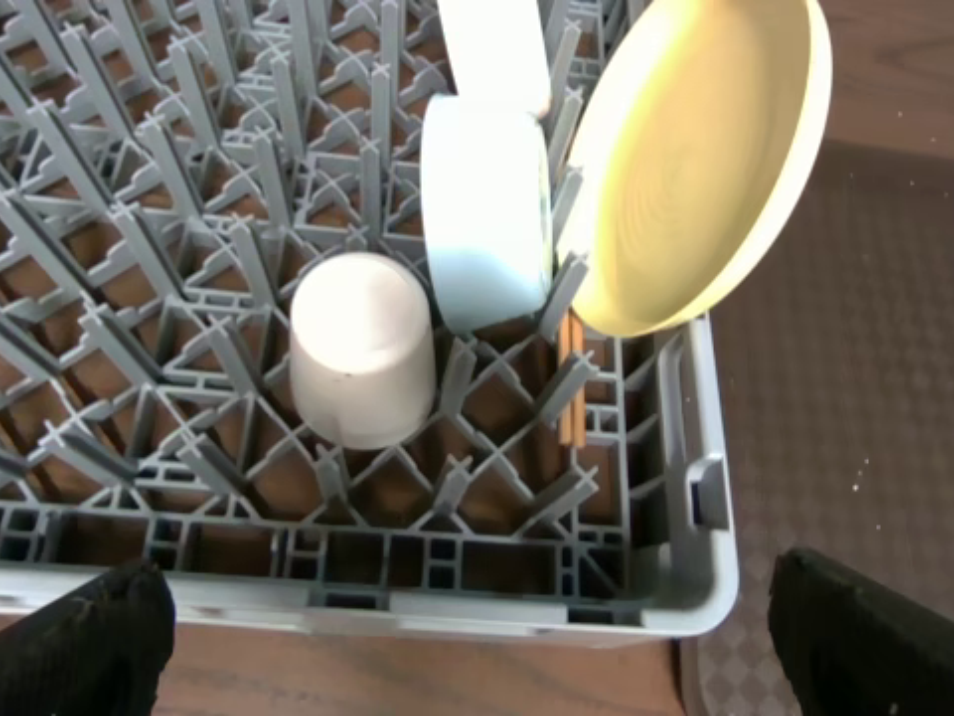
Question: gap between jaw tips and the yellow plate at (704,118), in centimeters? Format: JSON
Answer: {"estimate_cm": 29.2}

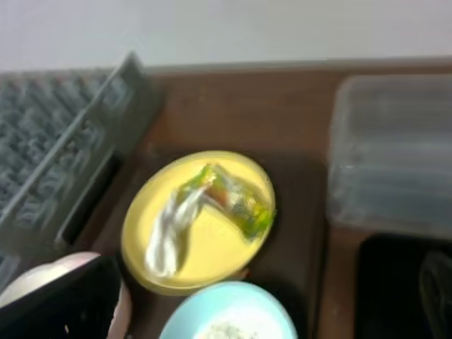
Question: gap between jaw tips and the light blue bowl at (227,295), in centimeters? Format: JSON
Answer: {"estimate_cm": 20.8}

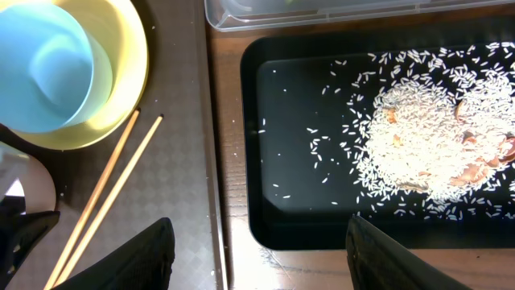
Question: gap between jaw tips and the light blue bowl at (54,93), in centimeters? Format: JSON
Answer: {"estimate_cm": 30.6}

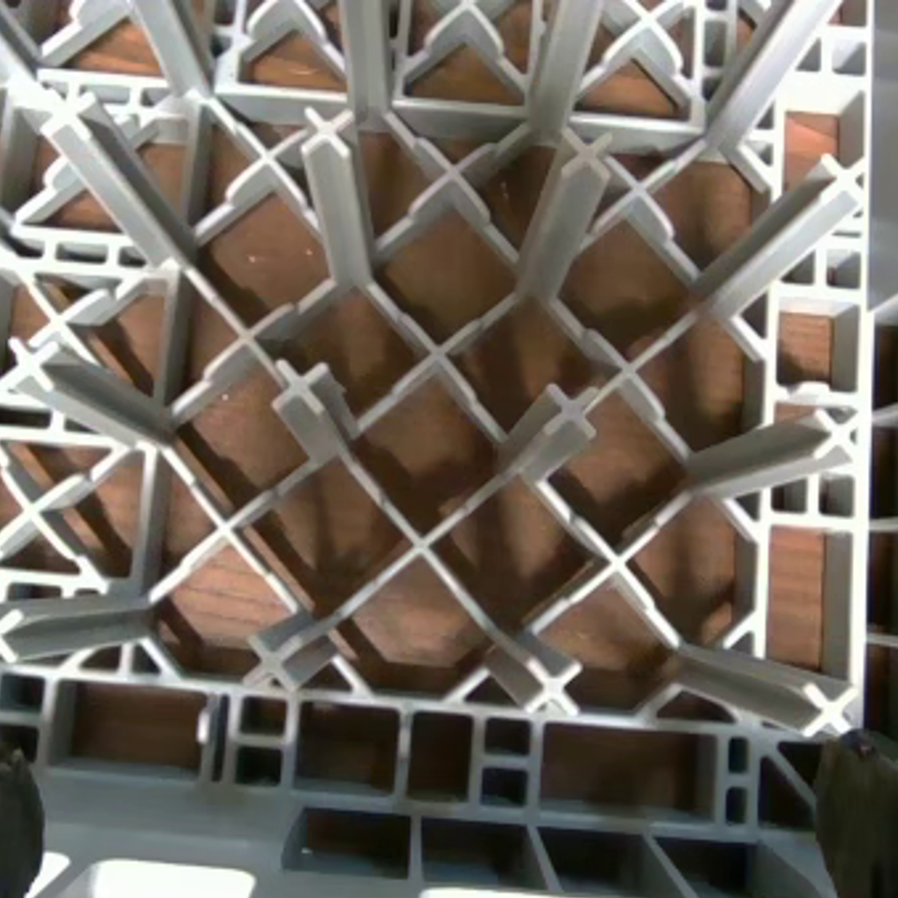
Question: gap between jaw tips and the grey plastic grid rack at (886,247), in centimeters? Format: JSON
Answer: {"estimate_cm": 22.4}

